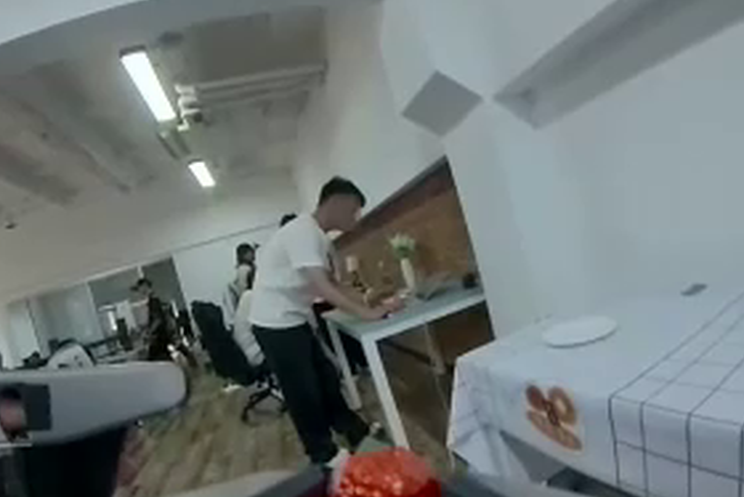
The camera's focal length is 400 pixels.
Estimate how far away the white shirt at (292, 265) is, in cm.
195.1
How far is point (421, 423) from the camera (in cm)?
230.9
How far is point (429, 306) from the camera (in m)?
1.861
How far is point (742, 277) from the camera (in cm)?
83.6
